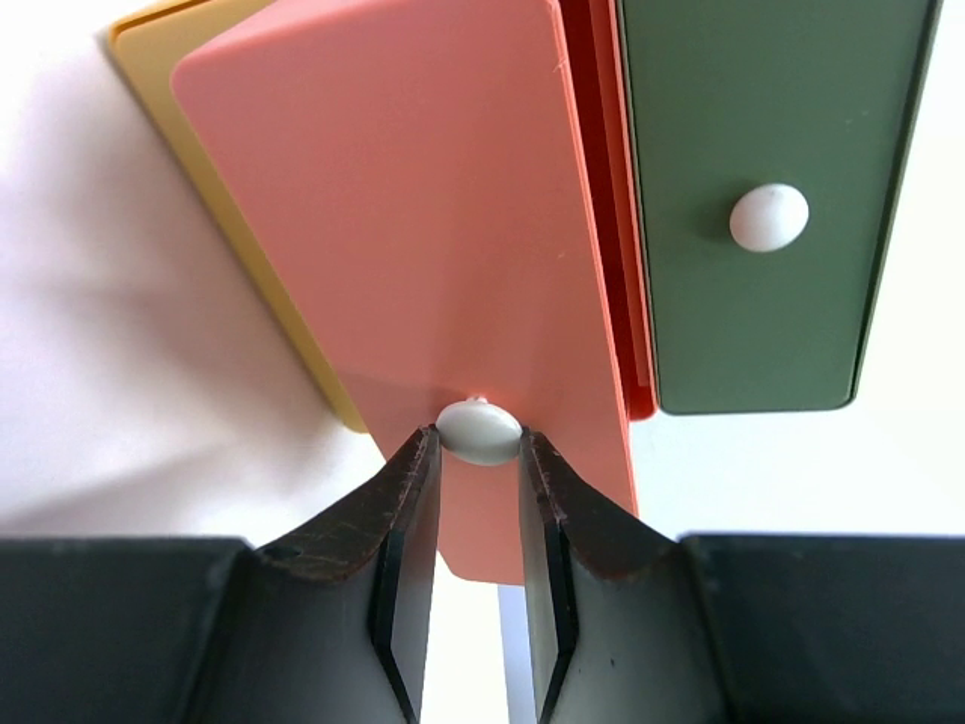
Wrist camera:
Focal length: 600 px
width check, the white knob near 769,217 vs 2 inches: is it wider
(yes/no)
no

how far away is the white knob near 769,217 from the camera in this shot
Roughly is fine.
about 7 inches

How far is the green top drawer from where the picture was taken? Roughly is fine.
about 6 inches

